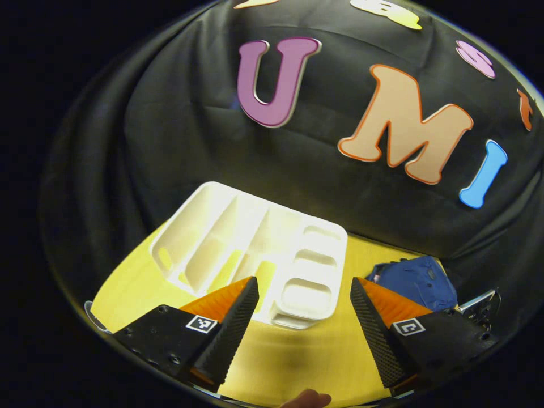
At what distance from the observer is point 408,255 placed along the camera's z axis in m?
0.566

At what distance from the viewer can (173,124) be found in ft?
1.606

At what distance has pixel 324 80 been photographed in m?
0.316

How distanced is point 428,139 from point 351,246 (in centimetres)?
46.9

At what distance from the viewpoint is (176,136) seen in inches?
20.54

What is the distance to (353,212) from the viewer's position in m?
0.548

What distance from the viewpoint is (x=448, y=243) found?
1.564 feet

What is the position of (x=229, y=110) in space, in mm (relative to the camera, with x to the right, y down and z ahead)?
(-138, -307, 458)

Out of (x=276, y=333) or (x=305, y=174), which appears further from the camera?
(x=305, y=174)

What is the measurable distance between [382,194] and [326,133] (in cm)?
26.4

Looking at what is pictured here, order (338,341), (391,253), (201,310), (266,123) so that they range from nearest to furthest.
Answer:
(201,310) < (338,341) < (266,123) < (391,253)

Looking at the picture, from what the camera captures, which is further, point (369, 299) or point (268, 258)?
point (268, 258)

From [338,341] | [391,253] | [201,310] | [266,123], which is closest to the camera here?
[201,310]

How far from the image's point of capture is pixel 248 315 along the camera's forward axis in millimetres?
108

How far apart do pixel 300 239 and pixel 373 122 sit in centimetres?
34.4

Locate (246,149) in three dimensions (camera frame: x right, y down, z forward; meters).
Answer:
(-0.082, -0.187, 0.530)

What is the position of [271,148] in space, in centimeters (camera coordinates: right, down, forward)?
(-0.6, -17.9, 50.0)

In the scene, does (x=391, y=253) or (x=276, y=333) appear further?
(x=391, y=253)

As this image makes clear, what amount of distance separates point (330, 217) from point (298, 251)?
32.4 centimetres

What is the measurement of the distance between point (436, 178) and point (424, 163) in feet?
0.257

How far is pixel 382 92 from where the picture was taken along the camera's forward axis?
0.274 metres

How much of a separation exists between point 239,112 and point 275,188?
0.988 feet

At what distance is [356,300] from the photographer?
107 mm
